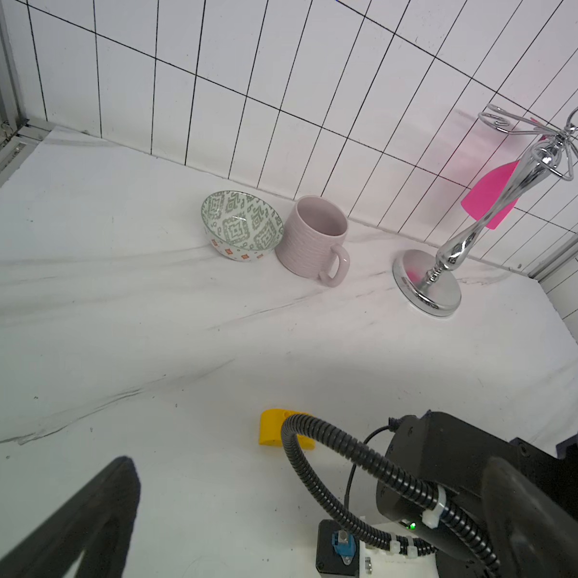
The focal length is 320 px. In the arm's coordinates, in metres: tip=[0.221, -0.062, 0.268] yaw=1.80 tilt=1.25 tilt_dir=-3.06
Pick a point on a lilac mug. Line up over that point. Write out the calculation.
Lilac mug: pixel (308, 249)
Going straight down, the gripper lands at: (185, 563)
Gap right in the picture ≈ 0.079 m
Gap up in the picture ≈ 0.338 m
Picture right, in the arm's axes = (cos(yaw), sin(yaw)) = (cos(1.80), sin(1.80)) = (-0.227, 0.974)
Picture up, in the arm's axes = (-sin(yaw), cos(yaw)) = (-0.974, -0.227)
Move = gap right × picture right + gap up × picture up = 0.079 × (-0.227, 0.974) + 0.338 × (-0.974, -0.227) = (-0.347, 0.000) m
Target = tip + move = (0.221, -0.062) + (-0.347, 0.000) = (-0.126, -0.062) m
Length of the move = √((-0.347)² + 0.000²) = 0.347 m
Lined up already (within 0.02 m)? 0.347 ≥ 0.02, so no
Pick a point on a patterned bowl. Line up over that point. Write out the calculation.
Patterned bowl: pixel (243, 225)
Going straight down, the gripper lands at: (185, 563)
Gap right in the picture ≈ -0.016 m (as if seen from straight overhead; perspective puts the point's pixel right of the landing spot)
Gap up in the picture ≈ 0.372 m
Picture right, in the arm's axes = (cos(yaw), sin(yaw)) = (cos(1.80), sin(1.80)) = (-0.227, 0.974)
Picture up, in the arm's axes = (-sin(yaw), cos(yaw)) = (-0.974, -0.227)
Move = gap right × picture right + gap up × picture up = -0.016 × (-0.227, 0.974) + 0.372 × (-0.974, -0.227) = (-0.359, -0.100) m
Target = tip + move = (0.221, -0.062) + (-0.359, -0.100) = (-0.138, -0.162) m
Length of the move = √((-0.359)² + (-0.100)²) = 0.373 m
Lined up already (within 0.02 m)? 0.373 ≥ 0.02, so no
